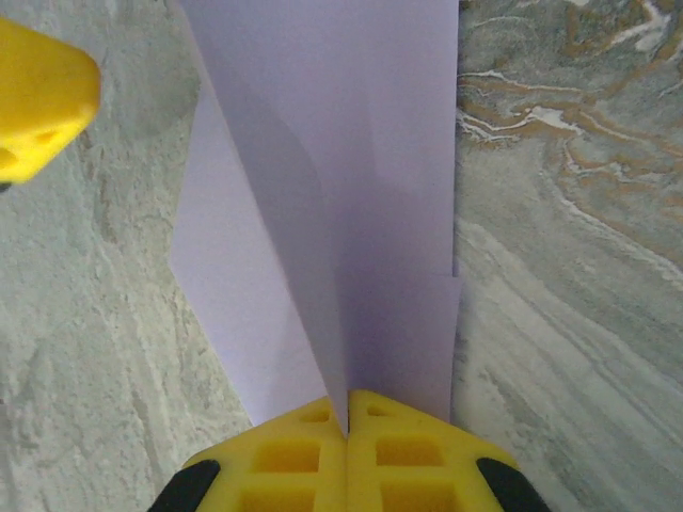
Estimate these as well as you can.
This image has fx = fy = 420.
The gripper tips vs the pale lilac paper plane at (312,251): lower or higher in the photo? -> lower
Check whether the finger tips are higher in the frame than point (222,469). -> yes
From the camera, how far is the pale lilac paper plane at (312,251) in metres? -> 0.112 m
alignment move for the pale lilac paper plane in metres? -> left by 0.009 m, up by 0.026 m
